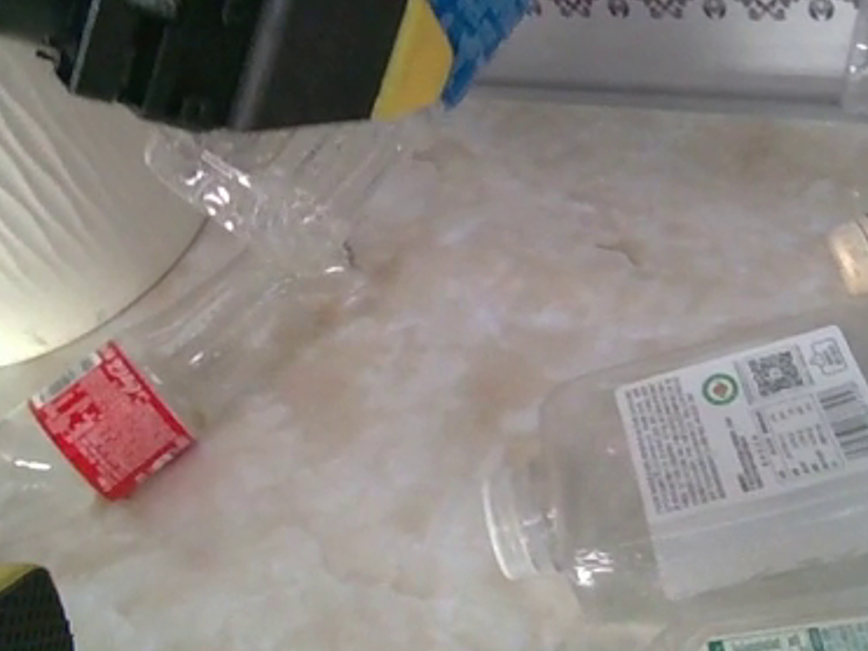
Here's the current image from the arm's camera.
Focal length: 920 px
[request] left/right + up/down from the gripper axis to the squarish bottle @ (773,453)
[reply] right: 3.5 in, down: 4.6 in
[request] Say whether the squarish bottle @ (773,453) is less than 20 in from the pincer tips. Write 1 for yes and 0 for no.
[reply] 1
